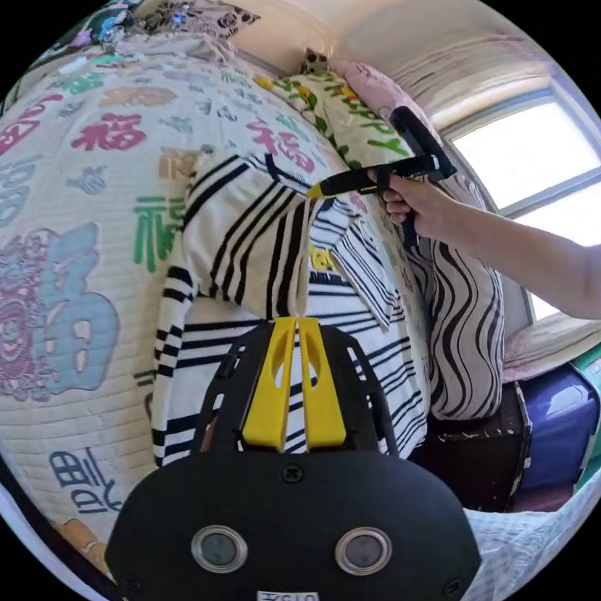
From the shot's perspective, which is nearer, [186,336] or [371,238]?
[186,336]

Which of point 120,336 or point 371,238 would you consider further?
point 371,238

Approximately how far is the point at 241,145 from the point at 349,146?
60.3 centimetres

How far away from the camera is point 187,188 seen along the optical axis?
0.726 feet

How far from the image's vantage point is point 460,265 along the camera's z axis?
1.837 ft

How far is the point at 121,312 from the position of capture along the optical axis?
139 mm

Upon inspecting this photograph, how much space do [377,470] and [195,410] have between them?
0.574ft

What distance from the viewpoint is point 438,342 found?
58.9 cm

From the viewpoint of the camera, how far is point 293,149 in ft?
1.490

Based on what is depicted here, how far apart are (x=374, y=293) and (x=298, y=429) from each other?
320mm

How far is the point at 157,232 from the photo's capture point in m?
0.183

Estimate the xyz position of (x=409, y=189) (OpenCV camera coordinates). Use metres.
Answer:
(0.133, -0.137, 0.209)

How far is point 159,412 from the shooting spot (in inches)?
4.83

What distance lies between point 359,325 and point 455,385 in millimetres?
474

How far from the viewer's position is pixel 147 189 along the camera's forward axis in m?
0.186

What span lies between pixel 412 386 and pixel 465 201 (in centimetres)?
72.2

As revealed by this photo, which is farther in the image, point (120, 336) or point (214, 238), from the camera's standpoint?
point (214, 238)

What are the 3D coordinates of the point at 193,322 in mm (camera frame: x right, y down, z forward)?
(-105, 20, 183)

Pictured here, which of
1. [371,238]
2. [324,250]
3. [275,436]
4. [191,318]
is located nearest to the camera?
[275,436]

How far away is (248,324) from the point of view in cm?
21.9

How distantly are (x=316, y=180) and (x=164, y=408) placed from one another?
1.751ft

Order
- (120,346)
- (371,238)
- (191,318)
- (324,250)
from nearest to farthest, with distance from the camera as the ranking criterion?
(120,346)
(191,318)
(324,250)
(371,238)

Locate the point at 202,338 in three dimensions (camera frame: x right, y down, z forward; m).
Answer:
(-0.096, 0.037, 0.184)
